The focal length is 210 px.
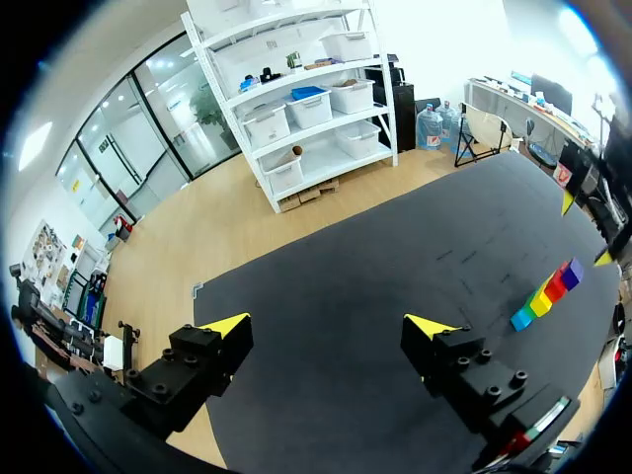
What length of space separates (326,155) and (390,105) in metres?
0.706

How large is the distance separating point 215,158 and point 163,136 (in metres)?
0.909

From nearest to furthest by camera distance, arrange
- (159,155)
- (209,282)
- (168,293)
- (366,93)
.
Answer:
1. (209,282)
2. (366,93)
3. (168,293)
4. (159,155)

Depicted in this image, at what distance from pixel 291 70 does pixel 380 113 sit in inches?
28.24

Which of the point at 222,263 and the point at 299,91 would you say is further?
the point at 222,263

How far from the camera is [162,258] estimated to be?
5.496 feet

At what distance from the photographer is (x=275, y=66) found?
3.759 feet

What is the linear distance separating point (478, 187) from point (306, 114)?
1.133 meters

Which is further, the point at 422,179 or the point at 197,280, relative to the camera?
the point at 422,179

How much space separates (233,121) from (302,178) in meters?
0.682

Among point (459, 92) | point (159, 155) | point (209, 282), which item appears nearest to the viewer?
point (209, 282)

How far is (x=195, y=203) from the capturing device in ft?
6.967

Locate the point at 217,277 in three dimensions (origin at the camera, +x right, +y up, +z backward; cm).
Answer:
(-25.4, -8.6, -43.9)

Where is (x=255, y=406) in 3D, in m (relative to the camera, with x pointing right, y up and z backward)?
(-0.118, -0.277, -0.252)

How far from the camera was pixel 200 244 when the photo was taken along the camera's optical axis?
1.652m

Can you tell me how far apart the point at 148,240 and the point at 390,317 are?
2908 millimetres

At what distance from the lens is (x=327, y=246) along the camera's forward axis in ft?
1.396

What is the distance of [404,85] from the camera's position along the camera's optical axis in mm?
1295

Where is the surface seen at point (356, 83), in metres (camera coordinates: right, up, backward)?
(0.220, 1.109, -1.140)

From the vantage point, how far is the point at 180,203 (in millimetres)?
2266

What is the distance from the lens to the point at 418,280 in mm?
335

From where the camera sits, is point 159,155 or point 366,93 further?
point 159,155

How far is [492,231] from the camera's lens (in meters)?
0.347
